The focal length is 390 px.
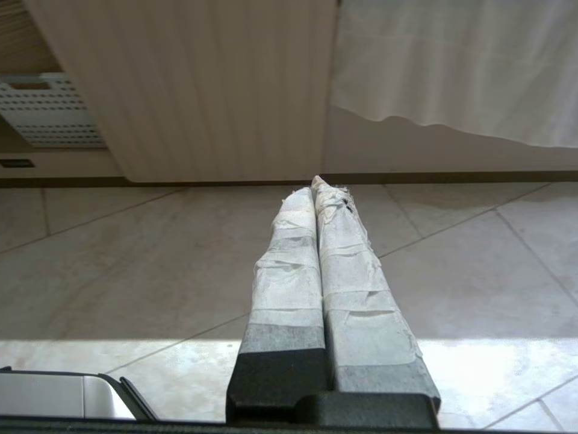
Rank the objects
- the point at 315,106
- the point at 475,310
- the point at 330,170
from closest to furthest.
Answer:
the point at 315,106 → the point at 475,310 → the point at 330,170

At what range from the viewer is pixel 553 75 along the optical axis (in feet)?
2.058

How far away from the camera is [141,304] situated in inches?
29.82

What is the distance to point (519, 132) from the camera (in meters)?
0.725

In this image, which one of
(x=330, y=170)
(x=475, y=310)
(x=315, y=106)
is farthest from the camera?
(x=330, y=170)

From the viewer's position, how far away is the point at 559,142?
29.57 inches

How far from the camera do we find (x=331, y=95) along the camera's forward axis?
2.177ft

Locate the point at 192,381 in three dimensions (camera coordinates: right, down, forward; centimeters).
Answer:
(-16.9, 28.9, 67.9)

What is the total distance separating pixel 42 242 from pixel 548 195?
1.131 m

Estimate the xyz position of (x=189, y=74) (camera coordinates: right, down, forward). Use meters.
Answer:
(-0.157, -0.224, 0.609)

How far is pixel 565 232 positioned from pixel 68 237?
107.2cm

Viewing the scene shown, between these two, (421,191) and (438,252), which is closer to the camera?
(438,252)

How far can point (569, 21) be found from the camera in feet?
1.835

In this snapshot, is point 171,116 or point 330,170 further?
point 330,170

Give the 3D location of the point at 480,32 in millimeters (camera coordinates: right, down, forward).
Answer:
(280, -270, 570)

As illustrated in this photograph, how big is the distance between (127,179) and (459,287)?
728 millimetres

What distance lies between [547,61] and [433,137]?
0.701 feet

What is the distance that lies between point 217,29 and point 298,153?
0.295 m

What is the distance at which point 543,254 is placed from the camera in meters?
0.807

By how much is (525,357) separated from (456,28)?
575mm

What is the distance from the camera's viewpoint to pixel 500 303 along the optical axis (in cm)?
75.2

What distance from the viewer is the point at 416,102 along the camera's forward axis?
2.216ft

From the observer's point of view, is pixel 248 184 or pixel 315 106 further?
pixel 248 184
